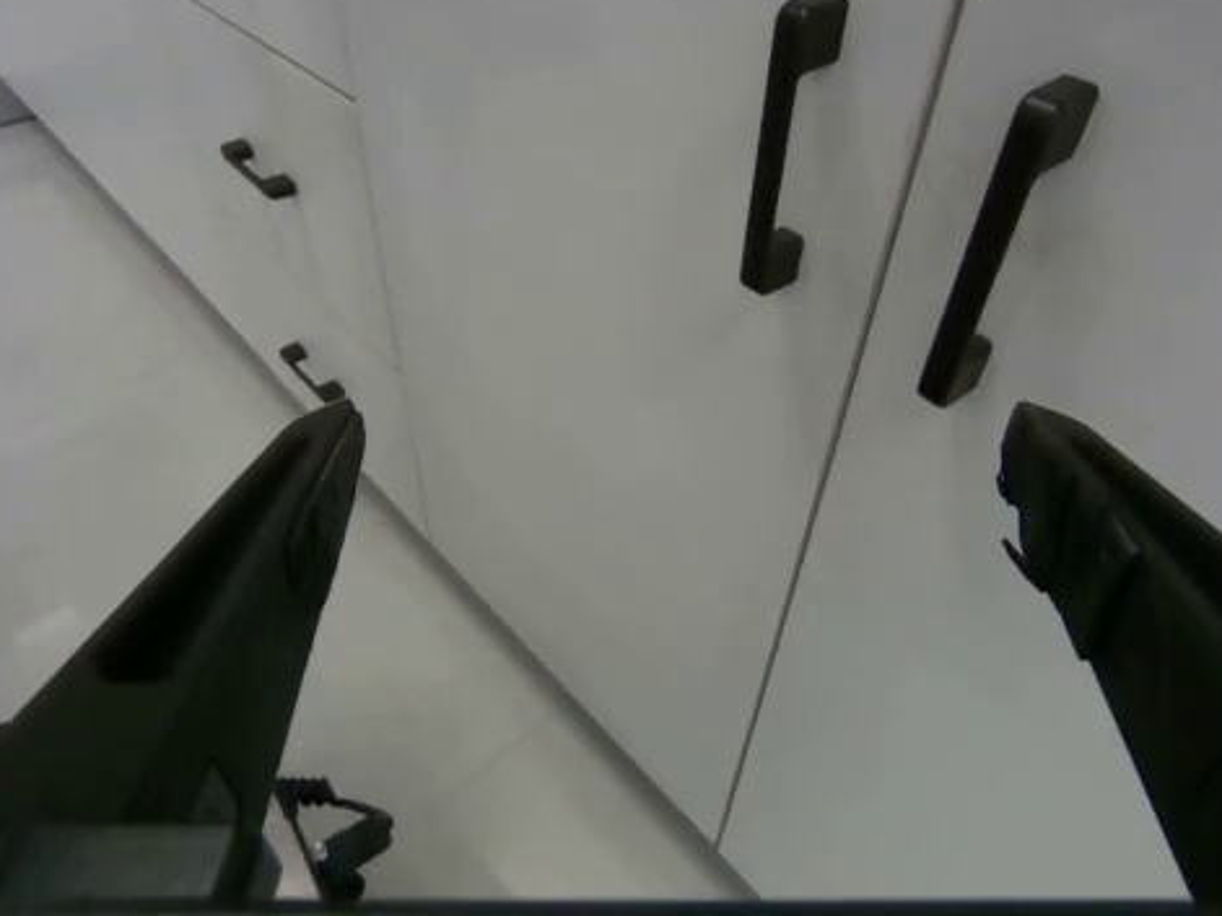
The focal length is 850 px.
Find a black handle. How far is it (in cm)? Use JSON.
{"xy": [1054, 112], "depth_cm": 20.2}
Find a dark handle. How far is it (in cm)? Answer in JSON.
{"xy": [291, 354], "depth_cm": 86.1}
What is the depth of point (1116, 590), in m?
0.09
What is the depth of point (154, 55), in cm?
79.3
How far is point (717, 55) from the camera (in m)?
0.30
